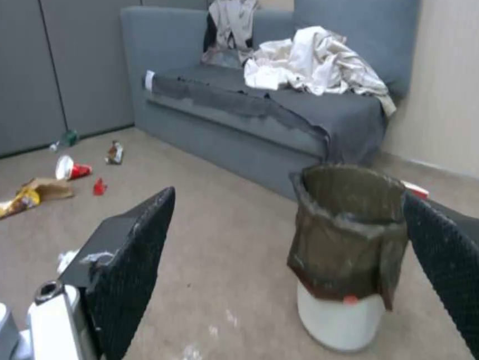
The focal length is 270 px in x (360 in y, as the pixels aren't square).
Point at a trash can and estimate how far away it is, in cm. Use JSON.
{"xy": [350, 237], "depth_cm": 46.5}
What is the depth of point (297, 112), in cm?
97.2
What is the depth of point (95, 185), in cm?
114.8
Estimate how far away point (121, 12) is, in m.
1.612
